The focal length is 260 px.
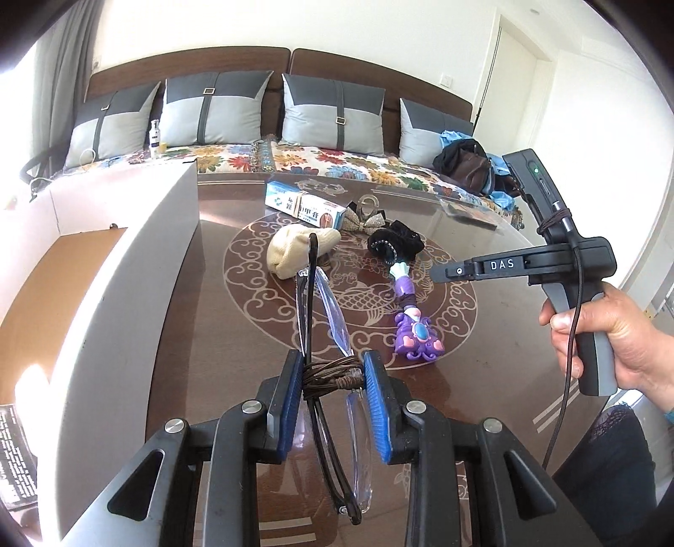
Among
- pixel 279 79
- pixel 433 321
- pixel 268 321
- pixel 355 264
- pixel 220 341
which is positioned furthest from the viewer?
pixel 279 79

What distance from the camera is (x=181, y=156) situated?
82.2cm

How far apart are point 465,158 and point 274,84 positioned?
1.118 meters

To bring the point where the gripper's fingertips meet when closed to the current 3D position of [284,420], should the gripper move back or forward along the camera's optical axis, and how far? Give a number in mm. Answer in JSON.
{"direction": "back", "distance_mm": 57}

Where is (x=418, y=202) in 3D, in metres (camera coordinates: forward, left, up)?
(0.606, -0.225, 0.227)

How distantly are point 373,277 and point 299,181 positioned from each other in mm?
344

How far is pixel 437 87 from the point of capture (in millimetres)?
1205

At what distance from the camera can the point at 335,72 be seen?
1.061 m

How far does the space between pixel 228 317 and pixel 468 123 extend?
1.918 meters

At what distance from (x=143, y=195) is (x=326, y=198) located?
0.343m

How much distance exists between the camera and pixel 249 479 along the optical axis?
49 millimetres

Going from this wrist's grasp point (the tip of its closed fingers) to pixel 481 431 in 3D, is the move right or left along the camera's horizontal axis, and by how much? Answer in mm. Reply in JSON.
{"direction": "right", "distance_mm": 47}

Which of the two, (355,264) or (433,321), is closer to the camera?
(433,321)

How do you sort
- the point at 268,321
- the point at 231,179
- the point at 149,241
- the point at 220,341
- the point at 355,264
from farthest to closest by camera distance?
the point at 231,179
the point at 355,264
the point at 268,321
the point at 220,341
the point at 149,241

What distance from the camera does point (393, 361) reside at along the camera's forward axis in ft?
0.791

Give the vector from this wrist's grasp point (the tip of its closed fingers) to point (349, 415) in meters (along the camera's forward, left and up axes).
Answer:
(0.061, -0.015, -0.065)

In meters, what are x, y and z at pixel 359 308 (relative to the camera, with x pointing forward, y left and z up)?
(0.286, -0.032, -0.019)

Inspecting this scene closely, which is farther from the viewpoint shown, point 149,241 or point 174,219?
point 174,219

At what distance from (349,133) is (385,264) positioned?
1.103m

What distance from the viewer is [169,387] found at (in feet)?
0.573

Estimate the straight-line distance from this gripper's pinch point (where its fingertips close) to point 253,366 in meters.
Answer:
0.108

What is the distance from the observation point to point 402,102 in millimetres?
1206

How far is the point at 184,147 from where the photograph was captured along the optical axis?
933mm

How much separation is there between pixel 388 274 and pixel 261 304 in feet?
0.571

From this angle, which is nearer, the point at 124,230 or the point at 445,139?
the point at 124,230

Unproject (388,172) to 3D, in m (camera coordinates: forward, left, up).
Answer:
(1.029, -0.253, 0.521)

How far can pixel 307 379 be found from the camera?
0.400 ft
